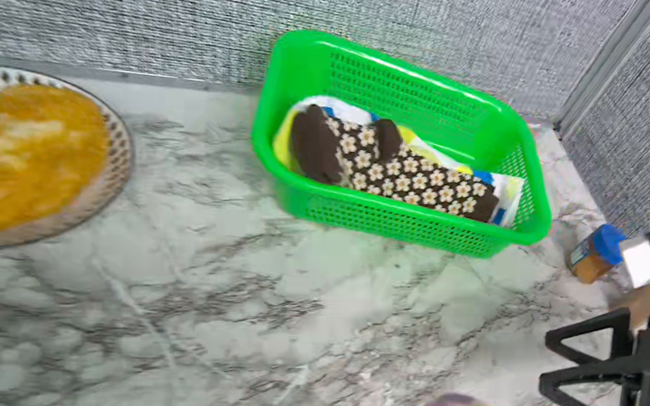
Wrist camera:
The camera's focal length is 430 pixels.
Camera distance of the green basket seen at (403,234)? Answer: 54 cm
Say the depth of pixel (81,213). Answer: 49 cm
I want to know how far pixel (228,245) is from the camera. Answer: 51 cm
Camera-to-pixel (40,388) range? Answer: 40 cm
What's the z-distance of pixel (550,61) from the camera? Answer: 78 cm
Guess how far pixel (309,358) is from the lens. Answer: 45 cm
Depth estimate for pixel (483,346), please. Answer: 49 cm
